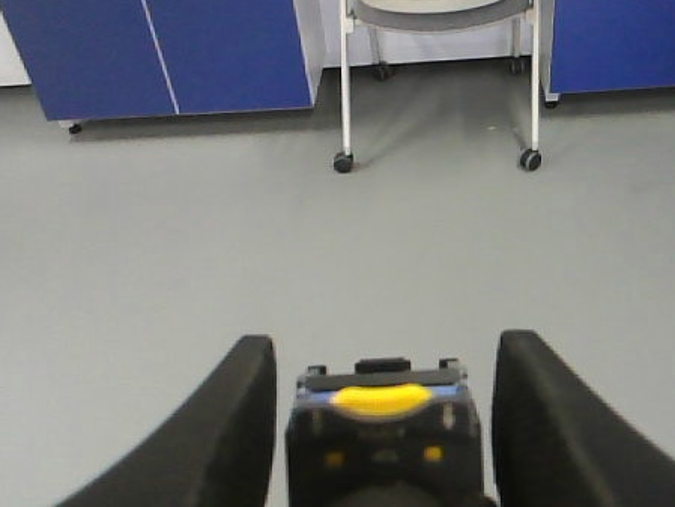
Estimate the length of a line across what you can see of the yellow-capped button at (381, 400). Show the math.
True span ≈ 1.4 cm
Edge pixels: (333, 403), (430, 398)
Span in pixels = sqrt((430 - 333)^2 + (403 - 398)^2) = 97 px
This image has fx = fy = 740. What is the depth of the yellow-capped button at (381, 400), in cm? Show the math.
Depth = focal length * true span / span in pixels = 740 * 1.4 / 97 = 10.7 cm
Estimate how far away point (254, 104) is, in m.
2.130
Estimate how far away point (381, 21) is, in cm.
179.1
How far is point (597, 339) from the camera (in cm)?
143.6
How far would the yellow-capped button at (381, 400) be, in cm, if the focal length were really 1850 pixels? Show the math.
Depth = focal length * true span / span in pixels = 1850 * 1.4 / 97 = 26.7 cm
